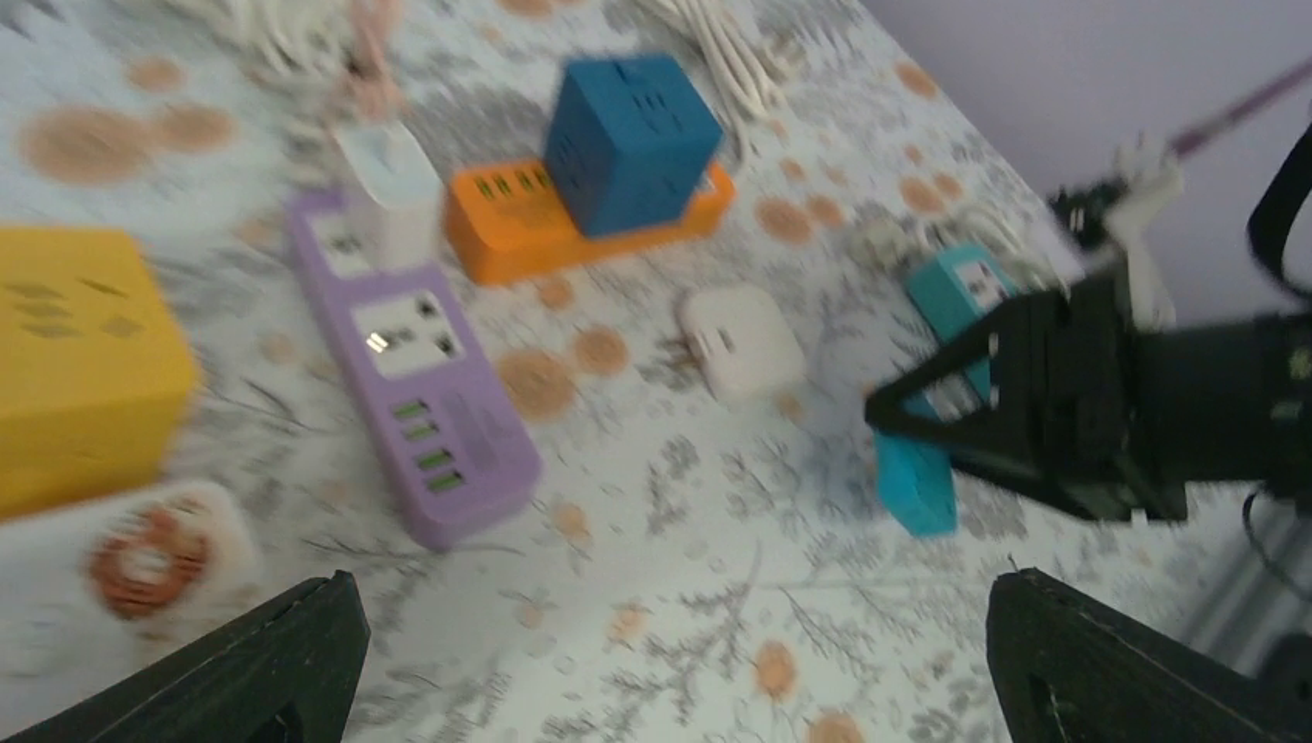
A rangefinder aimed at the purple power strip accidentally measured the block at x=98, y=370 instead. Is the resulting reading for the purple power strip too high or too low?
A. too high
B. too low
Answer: B
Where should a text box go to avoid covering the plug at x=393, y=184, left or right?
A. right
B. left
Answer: A
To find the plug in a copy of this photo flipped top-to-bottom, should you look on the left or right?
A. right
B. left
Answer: B
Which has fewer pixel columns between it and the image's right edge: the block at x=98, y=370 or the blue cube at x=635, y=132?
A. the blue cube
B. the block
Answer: A
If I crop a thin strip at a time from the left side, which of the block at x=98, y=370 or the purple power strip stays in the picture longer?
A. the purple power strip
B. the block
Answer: A
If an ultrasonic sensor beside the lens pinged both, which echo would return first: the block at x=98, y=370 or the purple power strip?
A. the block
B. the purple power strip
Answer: A
